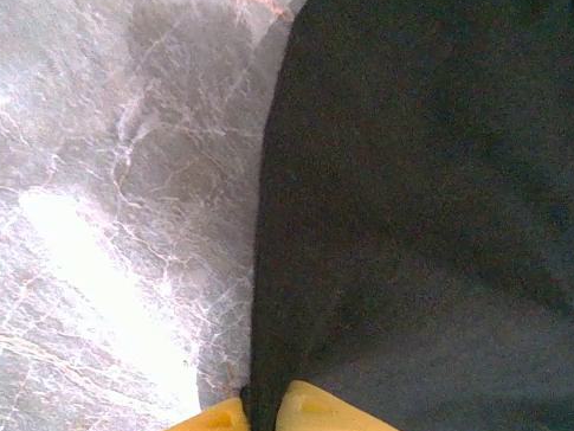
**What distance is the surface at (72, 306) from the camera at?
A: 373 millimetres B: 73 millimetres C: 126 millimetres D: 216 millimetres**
C

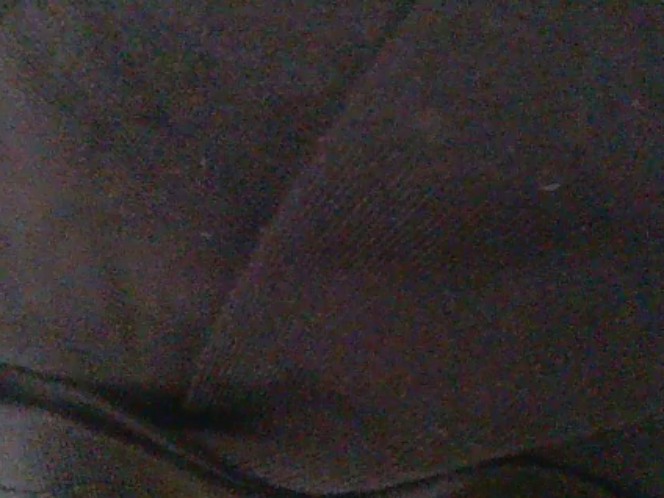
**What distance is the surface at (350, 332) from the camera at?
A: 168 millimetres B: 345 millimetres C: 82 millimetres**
C

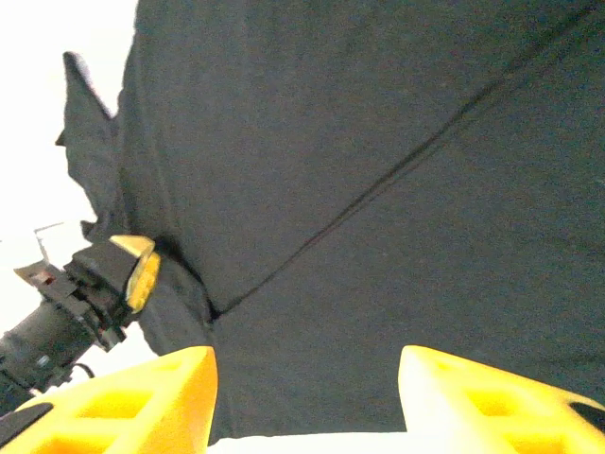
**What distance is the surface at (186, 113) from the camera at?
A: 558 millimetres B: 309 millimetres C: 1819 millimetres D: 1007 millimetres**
B

